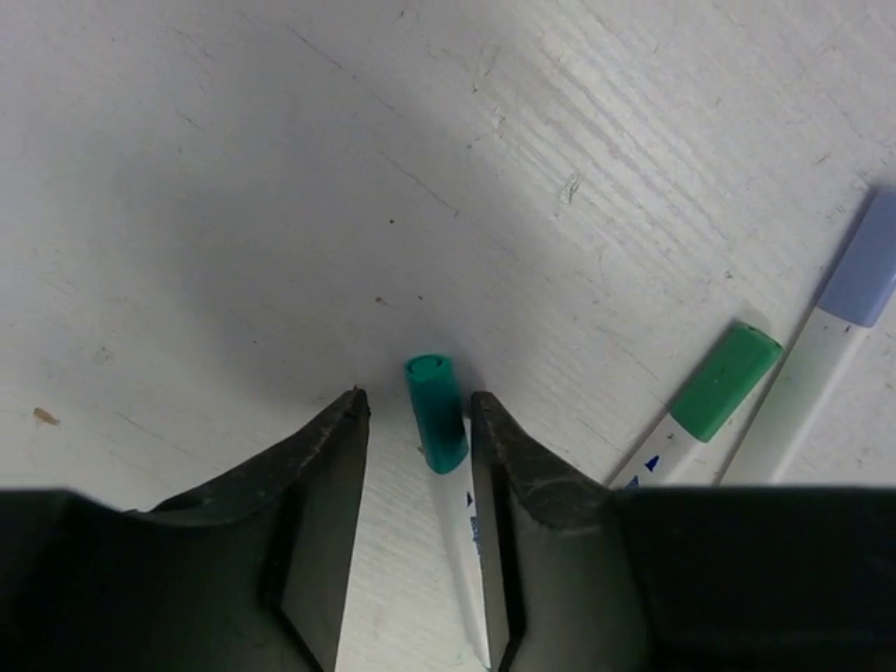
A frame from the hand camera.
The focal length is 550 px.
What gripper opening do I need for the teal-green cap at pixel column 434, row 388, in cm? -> Looks like 1.2 centimetres.
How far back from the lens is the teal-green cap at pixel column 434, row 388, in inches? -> It's roughly 5.6 inches from the lens.
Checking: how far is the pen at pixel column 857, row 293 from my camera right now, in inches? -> Roughly 5.1 inches from the viewpoint.
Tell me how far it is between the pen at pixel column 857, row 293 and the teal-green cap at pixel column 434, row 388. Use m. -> Roughly 0.103 metres in a straight line.
